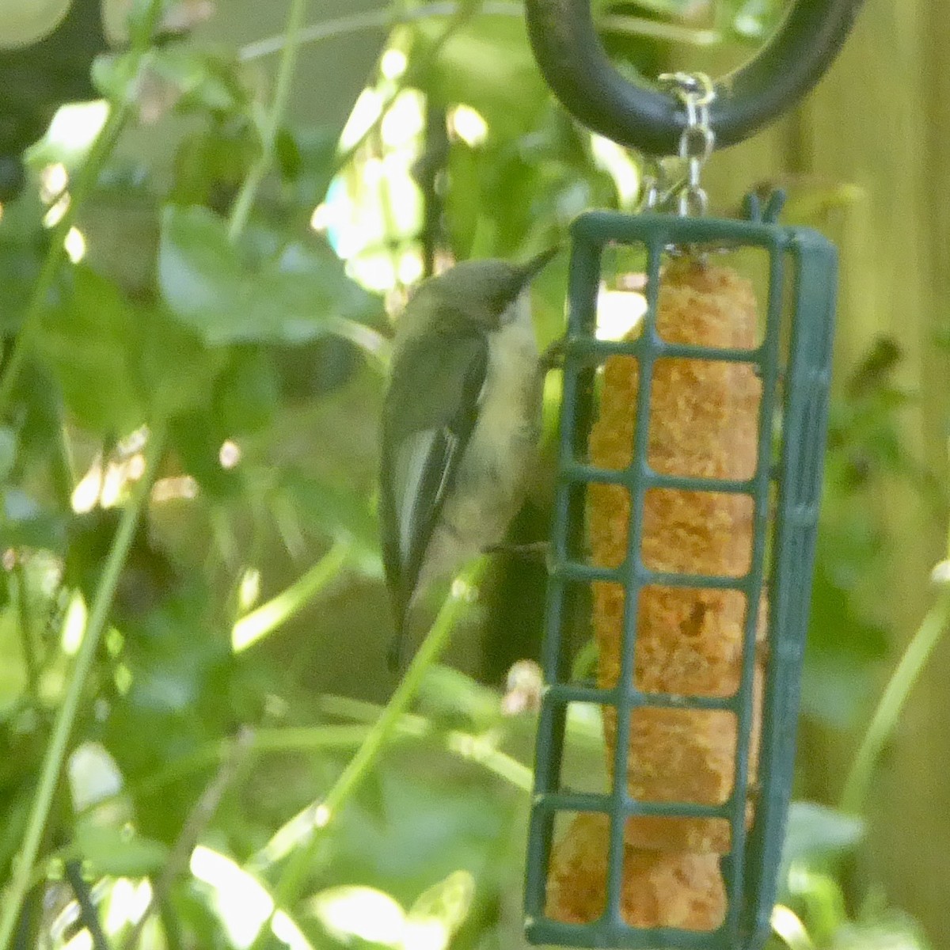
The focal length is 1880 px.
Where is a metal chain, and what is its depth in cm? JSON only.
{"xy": [693, 134], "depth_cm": 36.6}
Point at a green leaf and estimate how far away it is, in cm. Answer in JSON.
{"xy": [250, 285], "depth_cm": 43.2}
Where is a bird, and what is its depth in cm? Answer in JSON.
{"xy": [456, 423], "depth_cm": 49.0}
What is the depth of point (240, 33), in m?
0.555
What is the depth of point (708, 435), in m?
0.386
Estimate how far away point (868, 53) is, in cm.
59.5
